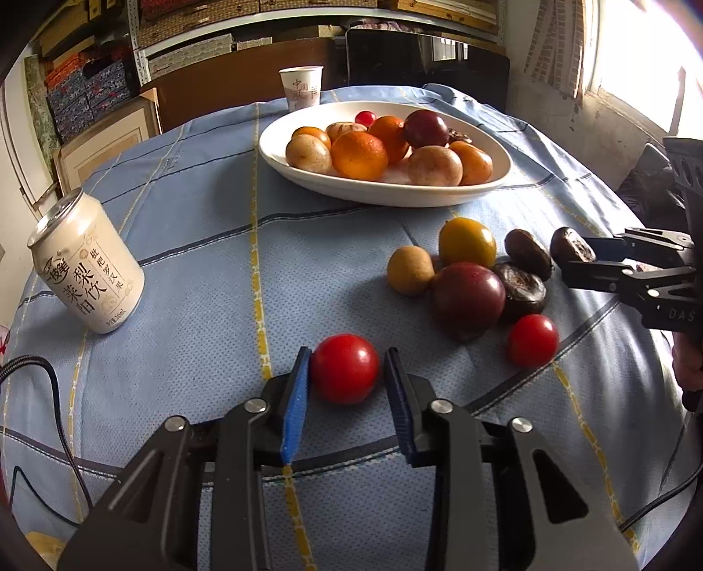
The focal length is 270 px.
[request] Using depth, how far is the glossy red tomato seen at (345,368) from the spot at (198,234), in meters?
[reply] 0.166
[request] Using depth, how far is the paper cup seen at (301,87) from the white bowl seen at (352,191), in meters?
[reply] 0.317
[request] Using depth, how far is the spot at (240,435) from the spot at (176,402), in meters?
[reply] 0.081
[request] Using depth, how far is the spot at (312,141) from the spot at (261,292), in meters?
[reply] 0.116
[request] Using depth, how far is the spot at (193,162) from the spot at (337,311), in meters?
[reply] 0.301
[request] Guess how far the white bowl seen at (352,191) is from the lens. I need it in meters.
[reply] 0.170
[request] Which one is deeper in the image, the glossy red tomato seen at (345,368) or the paper cup seen at (301,87)?
[reply] paper cup
[request] Say how much deeper the spot at (312,141) sits than the spot at (176,402). I need it in meters.
[reply] 0.064
